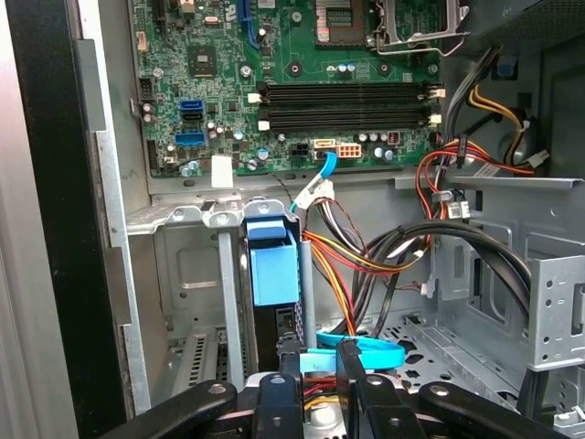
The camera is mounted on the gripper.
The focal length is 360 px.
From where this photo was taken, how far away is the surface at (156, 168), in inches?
11.2 in

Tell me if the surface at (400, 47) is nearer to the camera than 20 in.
yes

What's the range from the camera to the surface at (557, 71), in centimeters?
31.9 cm

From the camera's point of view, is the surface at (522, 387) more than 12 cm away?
yes

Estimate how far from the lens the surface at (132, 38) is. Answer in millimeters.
270 mm

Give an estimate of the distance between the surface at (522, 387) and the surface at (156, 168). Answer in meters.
0.292 m

